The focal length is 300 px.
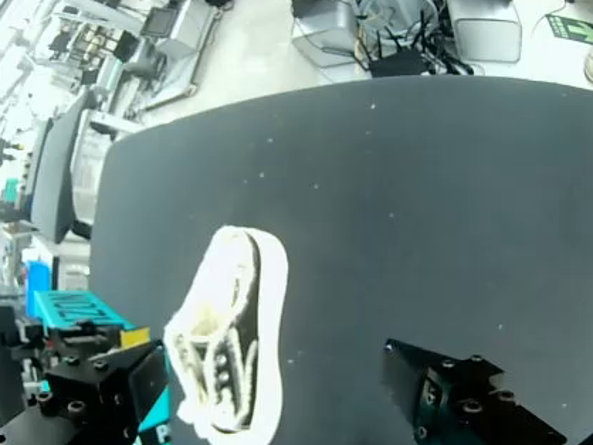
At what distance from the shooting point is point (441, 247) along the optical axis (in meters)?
0.228

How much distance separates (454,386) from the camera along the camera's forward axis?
58 mm

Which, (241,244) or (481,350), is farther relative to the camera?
(241,244)

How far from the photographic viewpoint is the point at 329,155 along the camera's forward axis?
0.977 feet

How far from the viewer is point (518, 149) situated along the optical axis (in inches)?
7.81

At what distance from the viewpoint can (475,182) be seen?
0.715ft

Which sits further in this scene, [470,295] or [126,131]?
[126,131]

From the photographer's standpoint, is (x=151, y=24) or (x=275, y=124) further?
(x=151, y=24)

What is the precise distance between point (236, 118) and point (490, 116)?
12.09 inches

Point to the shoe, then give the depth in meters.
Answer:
(229, 340), 0.230 meters

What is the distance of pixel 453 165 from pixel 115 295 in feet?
2.014

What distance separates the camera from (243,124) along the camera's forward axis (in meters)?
0.373

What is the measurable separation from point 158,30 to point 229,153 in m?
1.756

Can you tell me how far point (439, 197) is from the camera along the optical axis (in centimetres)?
23.5

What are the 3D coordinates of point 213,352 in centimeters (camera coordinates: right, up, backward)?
(-6.7, -10.6, -22.2)

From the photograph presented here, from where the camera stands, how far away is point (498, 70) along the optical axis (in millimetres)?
740

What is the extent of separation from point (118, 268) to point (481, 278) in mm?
601

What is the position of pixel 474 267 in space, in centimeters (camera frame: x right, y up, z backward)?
(14.5, -3.3, -21.0)
